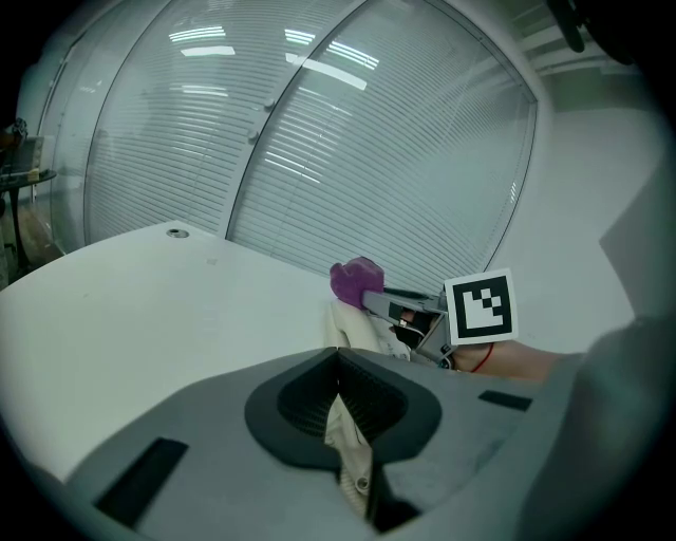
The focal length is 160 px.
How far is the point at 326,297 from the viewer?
1.409 ft

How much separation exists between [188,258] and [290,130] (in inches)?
17.76

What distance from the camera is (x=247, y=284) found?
1.047 ft

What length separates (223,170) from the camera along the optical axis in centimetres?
37.9

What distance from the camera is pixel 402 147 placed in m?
0.426

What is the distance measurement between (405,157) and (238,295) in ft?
2.008

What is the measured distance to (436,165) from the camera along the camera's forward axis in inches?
17.86

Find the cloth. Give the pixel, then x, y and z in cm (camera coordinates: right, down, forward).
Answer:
(357, 280), at (3.1, 1.6, 24.3)

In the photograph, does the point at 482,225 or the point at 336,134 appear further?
the point at 482,225

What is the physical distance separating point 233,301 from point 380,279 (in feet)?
0.855

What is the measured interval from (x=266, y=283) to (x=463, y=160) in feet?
2.626

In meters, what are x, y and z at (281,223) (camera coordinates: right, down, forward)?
(-0.180, -0.152, 0.490)

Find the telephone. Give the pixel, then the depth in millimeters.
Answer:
(355, 330), 213 millimeters

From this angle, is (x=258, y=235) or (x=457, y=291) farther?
(x=258, y=235)

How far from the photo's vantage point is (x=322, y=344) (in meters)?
0.265

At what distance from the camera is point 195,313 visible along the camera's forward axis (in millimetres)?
195

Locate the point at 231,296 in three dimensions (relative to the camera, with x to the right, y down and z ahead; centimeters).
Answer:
(-19.8, 4.9, 26.6)

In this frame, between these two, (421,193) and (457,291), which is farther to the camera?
(421,193)

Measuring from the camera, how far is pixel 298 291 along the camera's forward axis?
39.2cm
